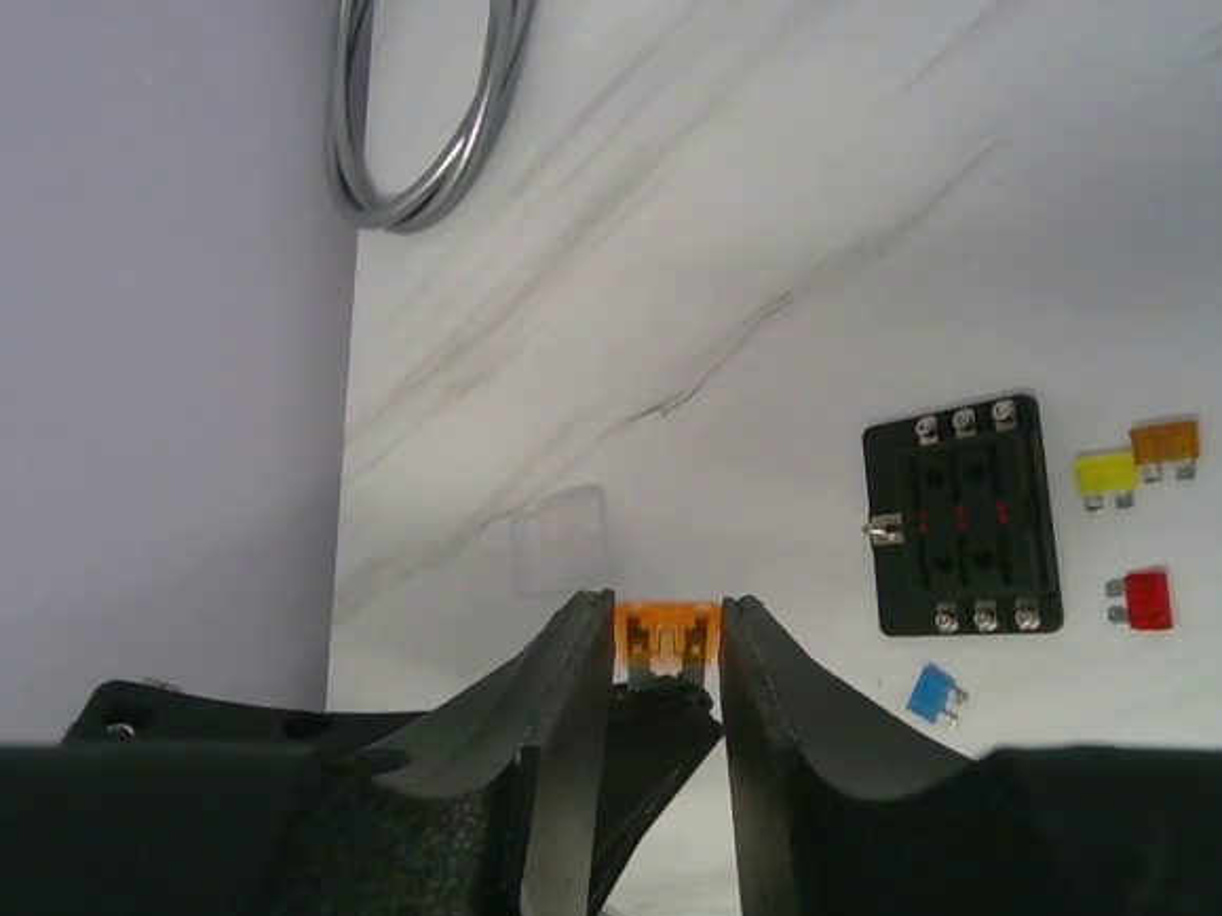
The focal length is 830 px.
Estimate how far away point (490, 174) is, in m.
0.549
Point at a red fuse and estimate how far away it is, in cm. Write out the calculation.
Pixel: (1142, 600)
Edges: (1137, 572), (1141, 631)
Span in the image = √((1141 - 1137)² + (631 - 572)²) = 59 px
True span ≈ 1.9 cm
Distance from the camera = focal length · true span / span in the image = 830 · 1.9 / 59 = 26.7 cm
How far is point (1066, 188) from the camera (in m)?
0.289
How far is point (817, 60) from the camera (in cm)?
36.6
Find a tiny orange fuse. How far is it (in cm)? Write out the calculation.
Pixel: (663, 638)
Edges: (666, 602), (666, 674)
Span in the image = 674 - 602 = 72 px
True span ≈ 1.4 cm
Distance from the camera = focal length · true span / span in the image = 830 · 1.4 / 72 = 16.1 cm
